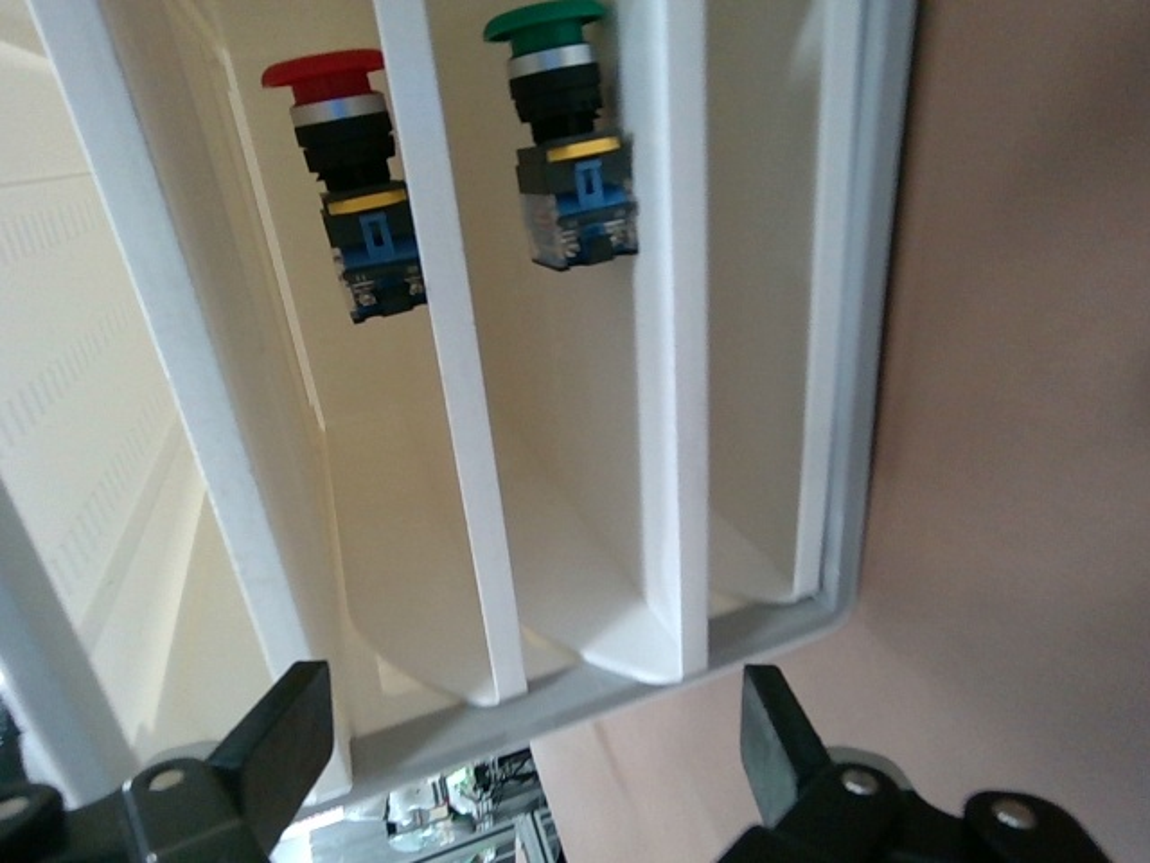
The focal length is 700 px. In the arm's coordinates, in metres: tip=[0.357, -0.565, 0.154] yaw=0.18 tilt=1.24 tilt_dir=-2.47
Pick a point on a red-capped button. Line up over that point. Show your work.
Red-capped button: pixel (336, 72)
Spot straight below the gripper: (1030, 535)
Gap right in the picture ≈ -0.131 m
Gap up in the picture ≈ 0.125 m
Picture right, in the arm's axes = (cos(yaw), sin(yaw)) = (cos(0.18), sin(0.18)) = (0.984, 0.179)
Picture up, in the arm's axes = (-sin(yaw), cos(yaw)) = (-0.179, 0.984)
Move = gap right × picture right + gap up × picture up = -0.131 × (0.984, 0.179) + 0.125 × (-0.179, 0.984) = (-0.151, 0.100) m
New position = tip + move = (0.357, -0.565) + (-0.151, 0.100) = (0.206, -0.465) m
Distance to move = √((-0.151)² + 0.100²) = 0.181 m
Already lined up (within 0.02 m)? 0.181 ≥ 0.02, so no
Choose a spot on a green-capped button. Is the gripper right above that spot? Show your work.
Green-capped button: pixel (532, 27)
Spot straight below the gripper: (1030, 535)
Gap right in the picture ≈ -0.122 m
Gap up in the picture ≈ 0.135 m
Picture right, in the arm's axes = (cos(yaw), sin(yaw)) = (cos(0.18), sin(0.18)) = (0.984, 0.179)
Picture up, in the arm's axes = (-sin(yaw), cos(yaw)) = (-0.179, 0.984)
Move = gap right × picture right + gap up × picture up = -0.122 × (0.984, 0.179) + 0.135 × (-0.179, 0.984) = (-0.144, 0.111) m
New position = tip + move = (0.357, -0.565) + (-0.144, 0.111) = (0.213, -0.454) m
Distance to move = √((-0.144)² + 0.111²) = 0.182 m
Lined up (within 0.02 m)? 0.182 ≥ 0.02, so no
